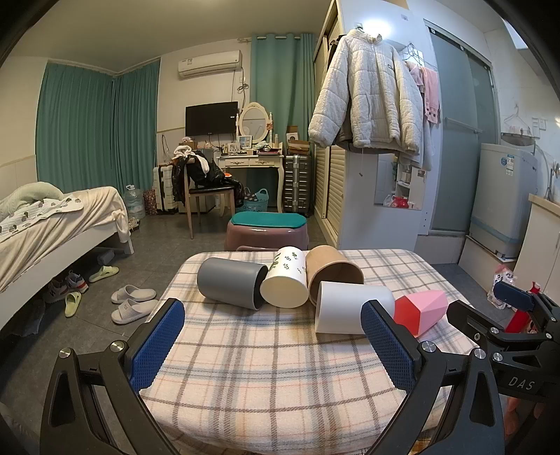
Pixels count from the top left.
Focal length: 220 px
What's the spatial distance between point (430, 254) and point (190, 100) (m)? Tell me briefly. Looks like 3.26 m.
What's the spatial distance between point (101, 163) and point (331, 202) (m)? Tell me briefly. Looks like 3.41 m.
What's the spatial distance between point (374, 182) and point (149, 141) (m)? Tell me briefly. Looks like 3.10 m.
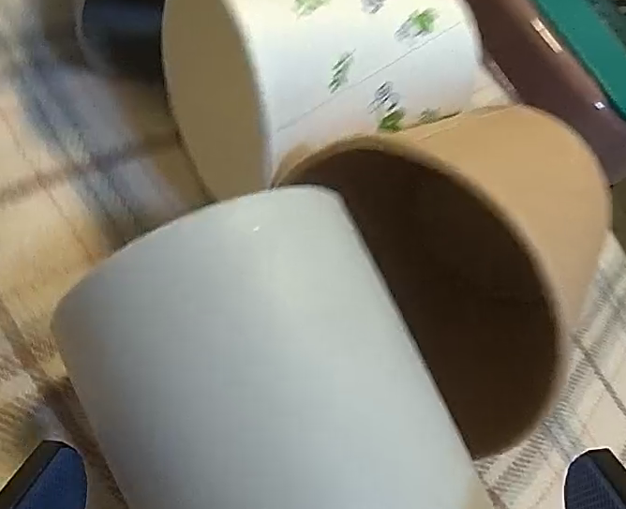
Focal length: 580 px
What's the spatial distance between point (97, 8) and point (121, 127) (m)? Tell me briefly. Looks like 0.04 m.
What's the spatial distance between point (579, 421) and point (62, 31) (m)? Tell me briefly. Looks like 0.25 m.
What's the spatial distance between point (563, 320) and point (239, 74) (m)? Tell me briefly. Looks like 0.09 m.
